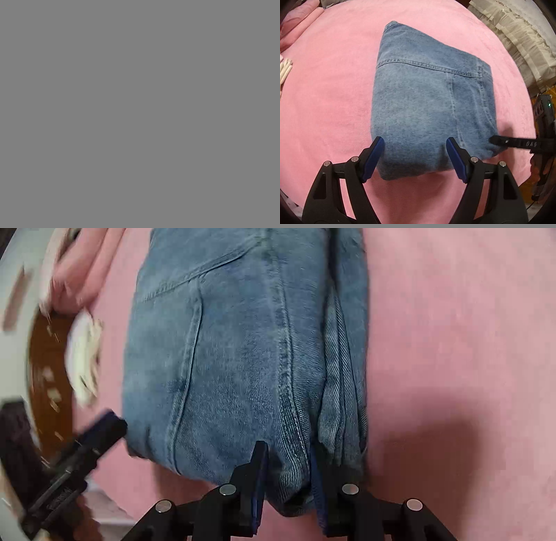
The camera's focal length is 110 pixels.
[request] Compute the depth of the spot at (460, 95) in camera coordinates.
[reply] 0.182 metres.
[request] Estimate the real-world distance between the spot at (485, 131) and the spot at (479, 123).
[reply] 0.023 metres.
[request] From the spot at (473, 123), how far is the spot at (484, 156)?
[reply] 0.076 metres.
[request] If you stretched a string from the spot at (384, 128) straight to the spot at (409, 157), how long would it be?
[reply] 0.050 metres.
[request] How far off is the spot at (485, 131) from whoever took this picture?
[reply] 0.174 metres.
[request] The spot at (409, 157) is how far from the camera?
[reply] 0.129 metres.
